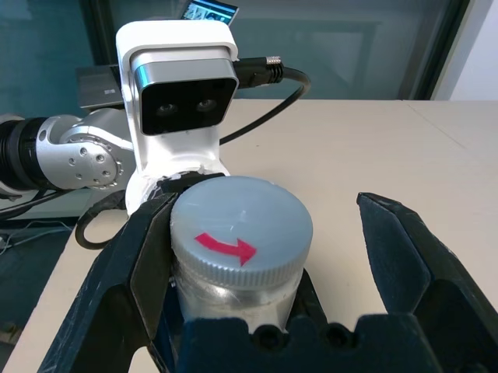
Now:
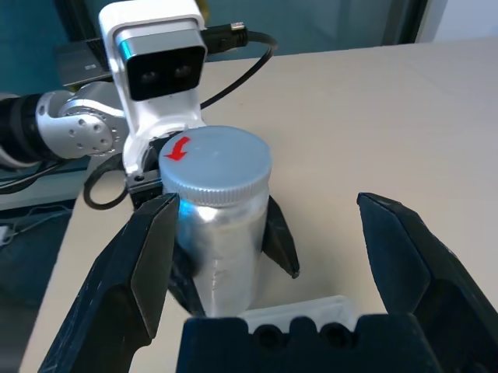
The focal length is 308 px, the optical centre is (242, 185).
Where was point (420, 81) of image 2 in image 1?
[444, 139]
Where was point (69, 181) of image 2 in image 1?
[72, 199]
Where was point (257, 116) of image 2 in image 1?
[274, 159]
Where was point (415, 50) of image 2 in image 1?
[437, 107]
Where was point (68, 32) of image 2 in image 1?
[94, 55]
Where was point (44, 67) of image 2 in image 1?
[66, 85]
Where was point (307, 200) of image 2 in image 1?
[323, 260]
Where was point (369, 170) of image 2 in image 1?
hidden
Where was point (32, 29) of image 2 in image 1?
[60, 49]
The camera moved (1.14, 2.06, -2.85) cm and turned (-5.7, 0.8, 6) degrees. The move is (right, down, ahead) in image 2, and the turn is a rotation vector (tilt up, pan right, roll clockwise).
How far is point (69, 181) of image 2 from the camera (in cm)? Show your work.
Match in image 1: (72, 199)
Lens distortion: small
Corrected for the turn = (72, 199) rotated by (5.7, -0.8, -6) degrees = (68, 186)
Parallax in y = 186 − 181 = 5 px, too small to triangulate
Depth by eye ≈ 143.3 cm
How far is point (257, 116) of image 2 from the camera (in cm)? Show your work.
Match in image 1: (274, 159)
Lens distortion: small
Corrected for the turn = (274, 159) rotated by (5.7, -0.8, -6) degrees = (266, 125)
Parallax in x = 266 − 257 = 9 px, too small to triangulate
Depth by eye ≈ 51.3 cm
